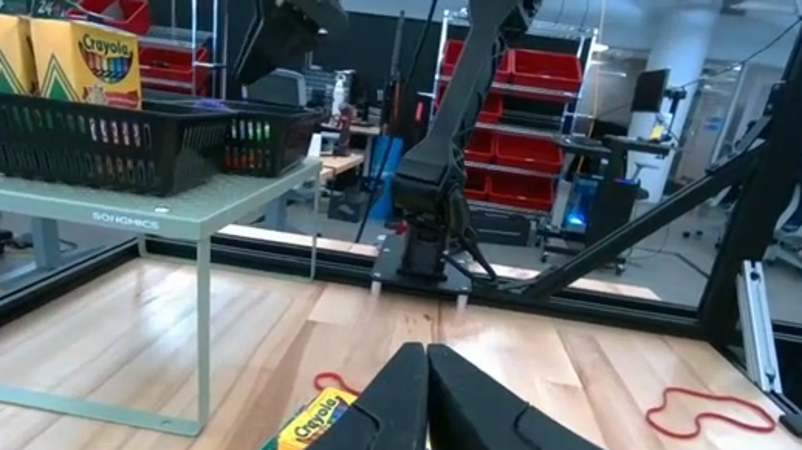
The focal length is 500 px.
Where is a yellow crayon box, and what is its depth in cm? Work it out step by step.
Pixel: (87, 54)
Endpoints: (35, 56), (138, 68)
Size in pixels = sqrt((138 - 35)^2 + (68 - 56)^2) = 104 px
True size ≈ 7.1 cm
Distance from the camera = focal length * true size / size in pixels = 500 * 7.1 / 104 = 34.1 cm
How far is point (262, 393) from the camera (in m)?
0.398
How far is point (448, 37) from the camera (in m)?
3.620
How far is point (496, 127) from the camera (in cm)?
364.4
